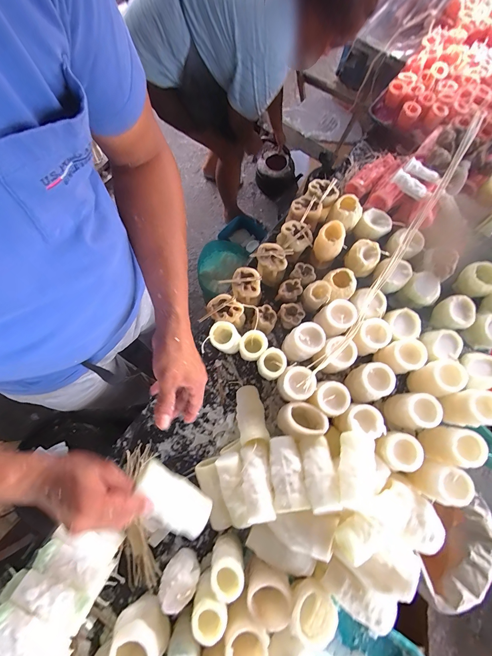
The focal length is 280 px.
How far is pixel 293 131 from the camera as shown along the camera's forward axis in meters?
1.368

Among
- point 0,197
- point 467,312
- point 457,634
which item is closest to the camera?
point 0,197

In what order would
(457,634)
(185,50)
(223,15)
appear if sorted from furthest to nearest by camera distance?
(457,634)
(185,50)
(223,15)

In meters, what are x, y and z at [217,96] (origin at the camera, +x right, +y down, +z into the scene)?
(-0.088, -0.702, 0.863)

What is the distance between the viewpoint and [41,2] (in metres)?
0.162

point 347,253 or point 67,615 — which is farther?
point 347,253

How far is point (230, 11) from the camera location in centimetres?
68.8

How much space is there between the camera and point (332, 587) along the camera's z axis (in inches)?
17.80

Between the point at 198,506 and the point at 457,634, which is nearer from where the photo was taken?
the point at 198,506

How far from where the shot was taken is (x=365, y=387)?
0.518 m

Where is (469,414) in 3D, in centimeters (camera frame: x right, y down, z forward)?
(40.3, 15.5, 51.1)

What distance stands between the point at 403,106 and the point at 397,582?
1047 millimetres

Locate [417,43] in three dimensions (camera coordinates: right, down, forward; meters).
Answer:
(0.501, -0.829, 0.828)

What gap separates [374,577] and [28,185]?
24.72 inches

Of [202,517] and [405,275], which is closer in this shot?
[202,517]

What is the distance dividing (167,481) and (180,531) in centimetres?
6.7

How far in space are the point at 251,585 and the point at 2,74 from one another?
0.638 meters

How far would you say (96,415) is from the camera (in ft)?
3.145

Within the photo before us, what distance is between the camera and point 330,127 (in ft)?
4.650

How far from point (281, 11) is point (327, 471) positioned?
0.980 meters

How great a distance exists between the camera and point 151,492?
0.396 m

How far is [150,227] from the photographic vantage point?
1.201 feet

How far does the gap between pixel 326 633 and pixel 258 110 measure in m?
1.226
